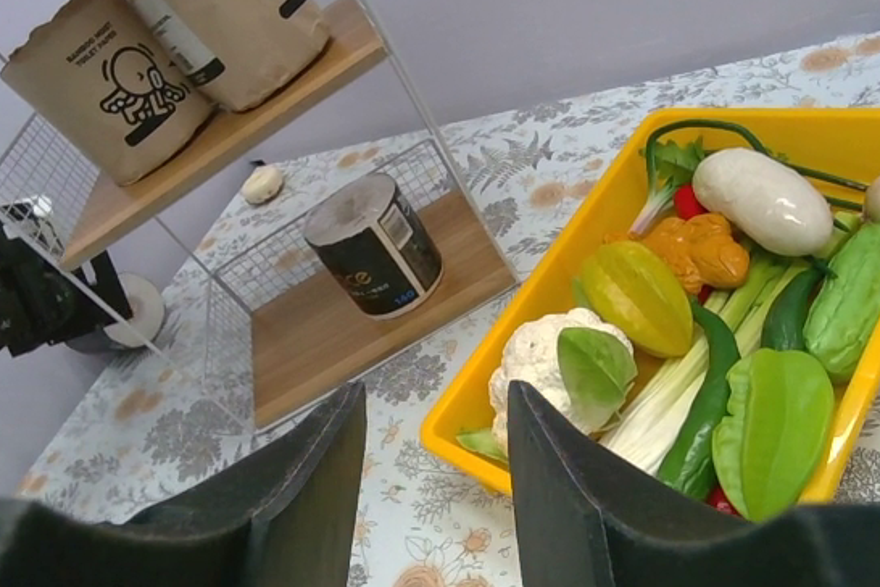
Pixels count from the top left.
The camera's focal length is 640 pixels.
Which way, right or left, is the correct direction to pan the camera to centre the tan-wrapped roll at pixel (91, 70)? left
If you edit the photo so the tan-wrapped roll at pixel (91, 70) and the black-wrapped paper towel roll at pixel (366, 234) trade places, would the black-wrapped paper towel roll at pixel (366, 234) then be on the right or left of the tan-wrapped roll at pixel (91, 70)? left
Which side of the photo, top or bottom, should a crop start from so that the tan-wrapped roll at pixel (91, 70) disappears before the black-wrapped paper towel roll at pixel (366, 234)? top
